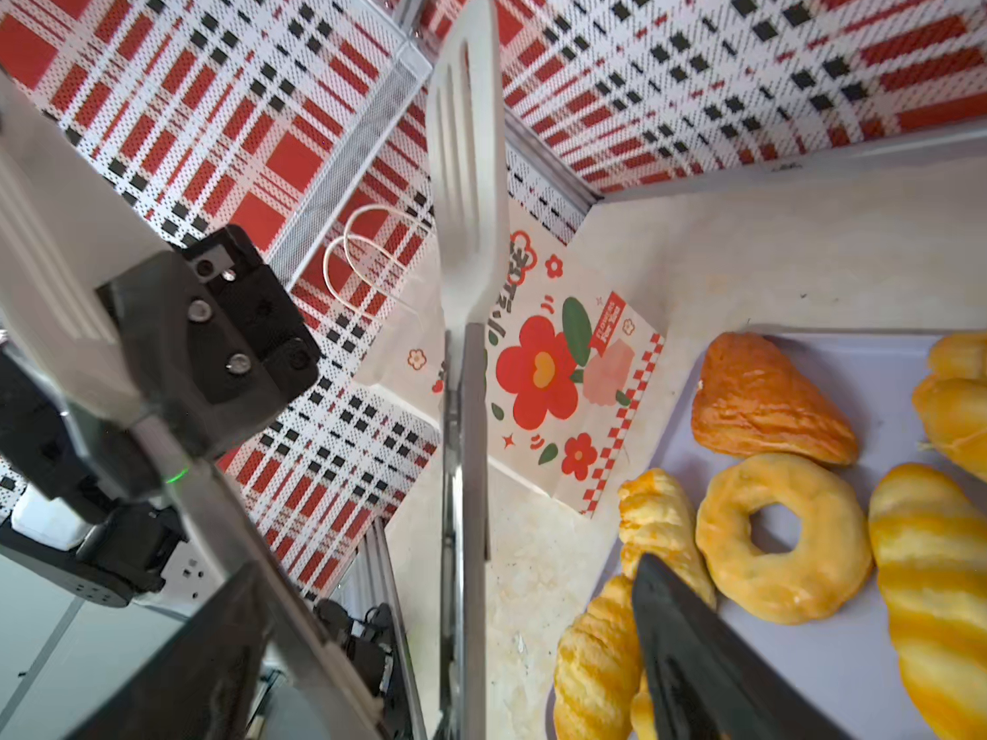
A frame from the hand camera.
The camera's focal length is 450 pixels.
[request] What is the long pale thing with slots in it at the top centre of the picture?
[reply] It is a slotted tool head, like a spatula, on a metal shaft.
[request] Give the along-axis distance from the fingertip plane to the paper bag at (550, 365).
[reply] Roughly 32.1 centimetres
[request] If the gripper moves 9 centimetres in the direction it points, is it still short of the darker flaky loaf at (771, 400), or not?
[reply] Yes
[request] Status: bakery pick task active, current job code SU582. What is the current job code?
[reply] SU582
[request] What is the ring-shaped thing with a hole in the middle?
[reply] It looks like a doughnut, possibly a toy one.
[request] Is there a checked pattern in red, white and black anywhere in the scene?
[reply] Yes, the fabric-like panels in the background have a red, white and black checked pattern.
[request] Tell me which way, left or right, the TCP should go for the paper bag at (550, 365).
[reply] Right
